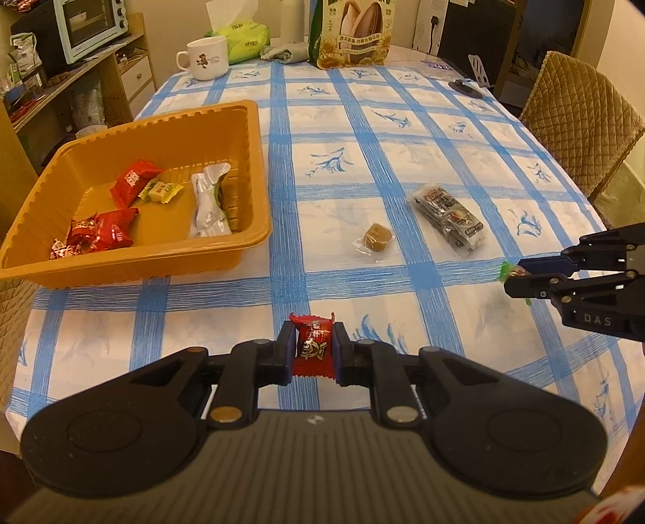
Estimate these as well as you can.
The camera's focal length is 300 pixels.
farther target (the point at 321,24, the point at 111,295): the point at 321,24
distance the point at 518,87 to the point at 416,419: 363 cm
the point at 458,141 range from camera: 40 cm
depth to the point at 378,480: 4 cm
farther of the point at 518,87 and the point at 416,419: the point at 518,87
